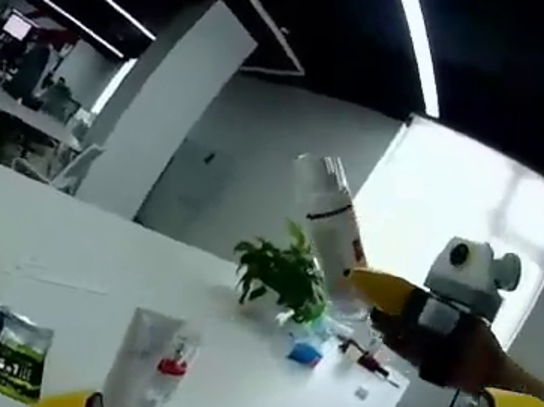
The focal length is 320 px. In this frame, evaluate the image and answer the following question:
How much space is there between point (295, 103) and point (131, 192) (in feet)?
6.730

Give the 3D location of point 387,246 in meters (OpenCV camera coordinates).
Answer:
(0.964, 0.341, 2.518)

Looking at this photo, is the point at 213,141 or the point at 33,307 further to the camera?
the point at 213,141

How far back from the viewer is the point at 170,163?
413.2 cm

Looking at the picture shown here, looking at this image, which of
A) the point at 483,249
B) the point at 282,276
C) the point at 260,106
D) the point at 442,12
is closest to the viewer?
the point at 483,249

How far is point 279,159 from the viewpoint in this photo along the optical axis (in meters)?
3.323

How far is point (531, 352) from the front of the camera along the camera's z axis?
1.548m

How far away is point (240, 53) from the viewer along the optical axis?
125.05 inches

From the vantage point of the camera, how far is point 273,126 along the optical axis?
140.06 inches

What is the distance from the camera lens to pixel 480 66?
188.9 centimetres

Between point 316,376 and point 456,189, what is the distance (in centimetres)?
220.0

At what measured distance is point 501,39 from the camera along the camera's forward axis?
1.537 meters

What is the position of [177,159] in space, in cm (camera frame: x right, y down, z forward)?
(-125.1, -61.1, 408.4)

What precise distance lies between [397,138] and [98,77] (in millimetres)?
5550

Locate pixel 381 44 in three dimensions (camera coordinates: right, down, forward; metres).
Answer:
(0.957, -1.501, 2.534)

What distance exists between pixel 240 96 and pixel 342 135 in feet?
5.378

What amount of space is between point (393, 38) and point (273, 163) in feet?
5.760

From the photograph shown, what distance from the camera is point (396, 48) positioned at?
96.73 inches

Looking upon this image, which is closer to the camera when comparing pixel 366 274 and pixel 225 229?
pixel 366 274

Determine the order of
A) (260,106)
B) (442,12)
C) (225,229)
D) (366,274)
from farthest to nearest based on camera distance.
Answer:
(260,106)
(225,229)
(442,12)
(366,274)

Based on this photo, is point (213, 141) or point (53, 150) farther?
point (213, 141)

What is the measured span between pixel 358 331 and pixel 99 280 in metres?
2.166

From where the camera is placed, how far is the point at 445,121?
263.5cm
